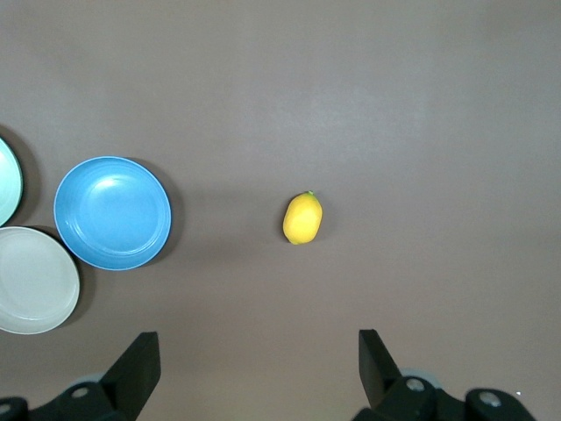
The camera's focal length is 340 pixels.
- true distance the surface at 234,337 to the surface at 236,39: 53.1 centimetres
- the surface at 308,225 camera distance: 54.2 centimetres
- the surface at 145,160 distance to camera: 58.9 centimetres
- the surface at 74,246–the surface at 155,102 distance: 28.6 centimetres
